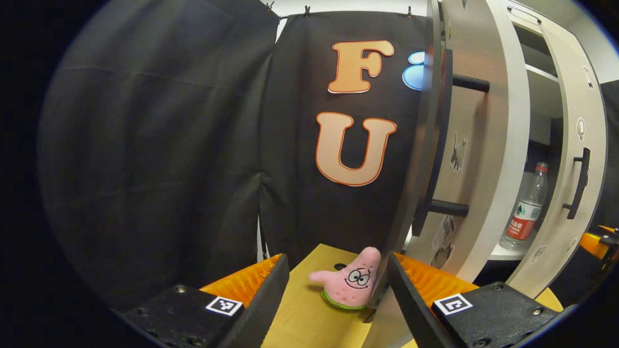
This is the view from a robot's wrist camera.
In this picture, how far from the camera is pixel <232, 57>? Answer: 65.1cm
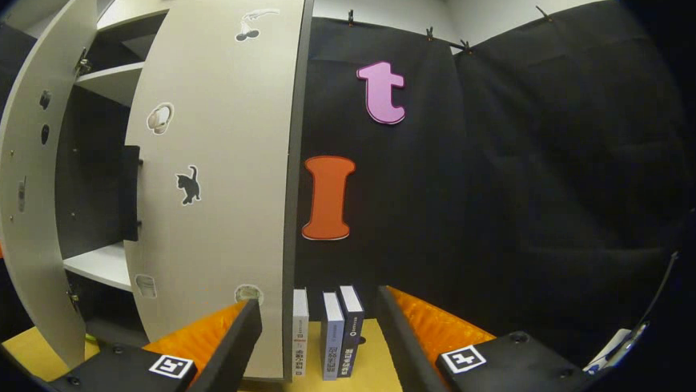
In this picture, how far from the camera is pixel <163, 293>? Answer: 32.8cm
